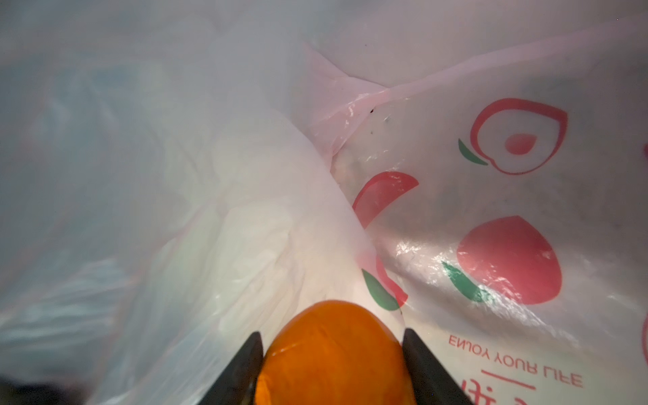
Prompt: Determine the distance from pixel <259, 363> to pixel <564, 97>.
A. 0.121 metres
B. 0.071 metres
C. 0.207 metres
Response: C

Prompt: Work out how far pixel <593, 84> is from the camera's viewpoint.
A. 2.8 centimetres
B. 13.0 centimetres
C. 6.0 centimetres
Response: B

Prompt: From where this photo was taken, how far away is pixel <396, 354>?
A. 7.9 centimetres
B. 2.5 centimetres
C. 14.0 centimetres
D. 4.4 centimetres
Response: A

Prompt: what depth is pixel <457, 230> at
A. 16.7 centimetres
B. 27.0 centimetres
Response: A

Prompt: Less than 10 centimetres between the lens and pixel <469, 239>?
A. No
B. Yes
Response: A

